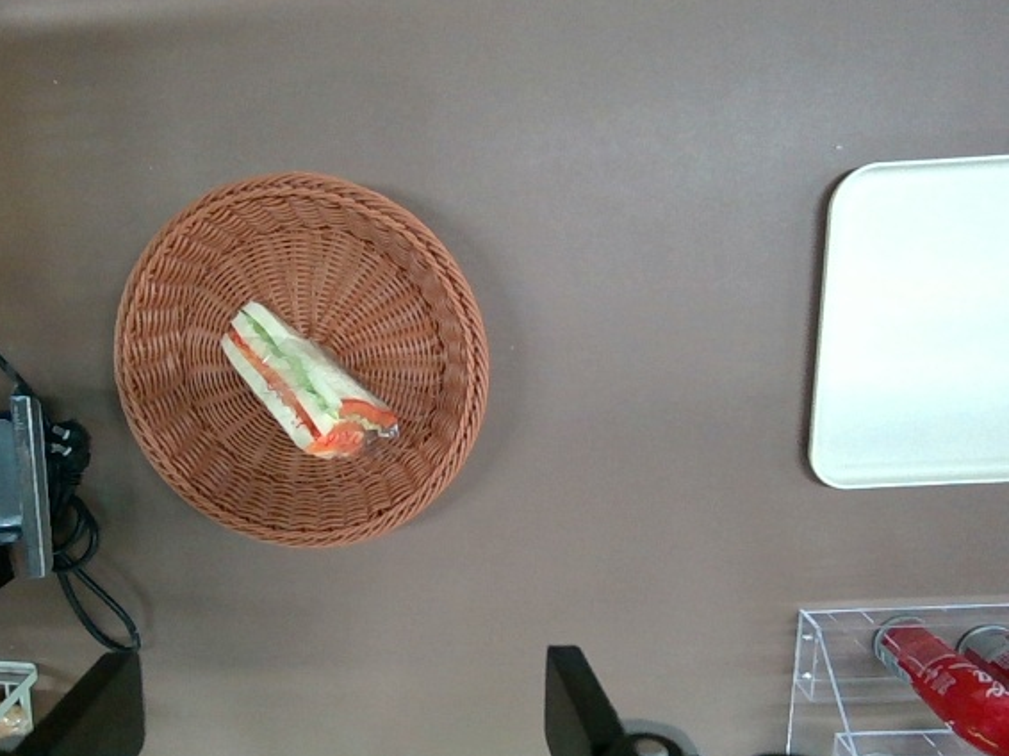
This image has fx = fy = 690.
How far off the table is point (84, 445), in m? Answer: around 0.017 meters
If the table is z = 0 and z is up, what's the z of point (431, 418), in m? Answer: around 0.020 meters
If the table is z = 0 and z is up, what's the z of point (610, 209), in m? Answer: around 0.000 meters
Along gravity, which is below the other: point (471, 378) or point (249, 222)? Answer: point (249, 222)
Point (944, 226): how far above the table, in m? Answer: around 0.000 meters
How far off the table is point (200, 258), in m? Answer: around 0.024 meters
